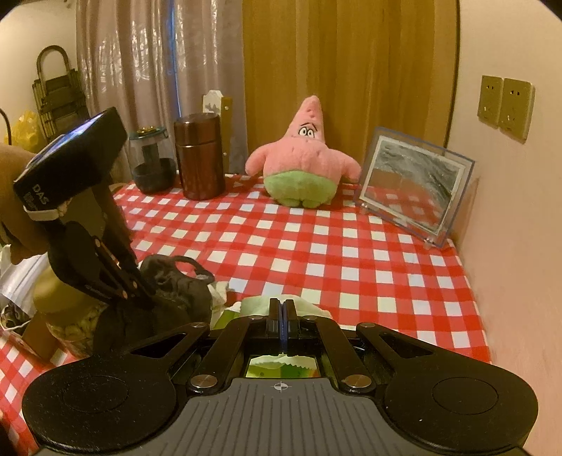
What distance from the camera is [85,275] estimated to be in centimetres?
14.9

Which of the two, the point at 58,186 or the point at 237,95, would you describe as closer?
the point at 58,186

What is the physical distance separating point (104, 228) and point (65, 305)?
8.5 centimetres

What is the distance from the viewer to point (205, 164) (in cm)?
55.7

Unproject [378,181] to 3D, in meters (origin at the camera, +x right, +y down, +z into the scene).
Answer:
(0.199, -0.125, 0.499)

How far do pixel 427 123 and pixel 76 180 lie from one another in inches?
25.67

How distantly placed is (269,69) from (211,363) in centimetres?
63.4

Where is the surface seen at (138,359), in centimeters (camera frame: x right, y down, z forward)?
(-3.9, 3.2, 6.0)

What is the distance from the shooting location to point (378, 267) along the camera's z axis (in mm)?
403

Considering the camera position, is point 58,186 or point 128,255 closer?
point 58,186

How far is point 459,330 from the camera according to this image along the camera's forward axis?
0.29m

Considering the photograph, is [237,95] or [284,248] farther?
[237,95]

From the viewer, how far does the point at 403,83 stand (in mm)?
462

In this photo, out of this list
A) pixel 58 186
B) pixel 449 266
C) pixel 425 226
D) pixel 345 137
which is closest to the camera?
pixel 58 186

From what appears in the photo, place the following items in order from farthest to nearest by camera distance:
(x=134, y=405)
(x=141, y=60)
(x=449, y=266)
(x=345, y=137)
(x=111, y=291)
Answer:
1. (x=141, y=60)
2. (x=345, y=137)
3. (x=449, y=266)
4. (x=111, y=291)
5. (x=134, y=405)

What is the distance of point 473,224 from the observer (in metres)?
0.38

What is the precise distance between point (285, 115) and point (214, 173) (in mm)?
221

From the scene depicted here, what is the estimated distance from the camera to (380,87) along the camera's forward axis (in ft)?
1.59

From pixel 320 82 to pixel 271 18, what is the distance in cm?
20.0

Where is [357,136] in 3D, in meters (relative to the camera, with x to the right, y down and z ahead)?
(0.184, -0.254, 0.571)

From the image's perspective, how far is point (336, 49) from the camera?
17.90 inches

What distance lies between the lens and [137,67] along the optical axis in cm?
130.4

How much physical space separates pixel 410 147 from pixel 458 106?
19.9 centimetres
